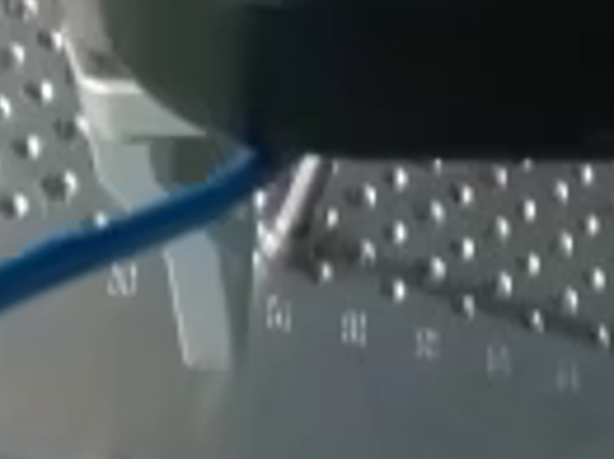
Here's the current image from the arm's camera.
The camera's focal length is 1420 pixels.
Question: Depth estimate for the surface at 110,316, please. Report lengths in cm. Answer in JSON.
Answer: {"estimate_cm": 34.5}

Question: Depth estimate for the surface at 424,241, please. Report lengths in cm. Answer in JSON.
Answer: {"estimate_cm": 39.0}

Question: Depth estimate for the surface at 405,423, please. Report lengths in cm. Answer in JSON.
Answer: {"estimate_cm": 35.0}

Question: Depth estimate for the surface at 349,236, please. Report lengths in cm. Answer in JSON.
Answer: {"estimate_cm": 38.3}

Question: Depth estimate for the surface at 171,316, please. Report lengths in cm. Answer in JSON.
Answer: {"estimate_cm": 35.0}

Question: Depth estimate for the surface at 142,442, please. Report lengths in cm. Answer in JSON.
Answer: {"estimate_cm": 32.6}

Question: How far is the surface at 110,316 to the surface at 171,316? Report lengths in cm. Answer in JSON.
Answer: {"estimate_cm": 1.5}

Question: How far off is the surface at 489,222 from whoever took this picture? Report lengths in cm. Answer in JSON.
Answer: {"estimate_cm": 40.1}

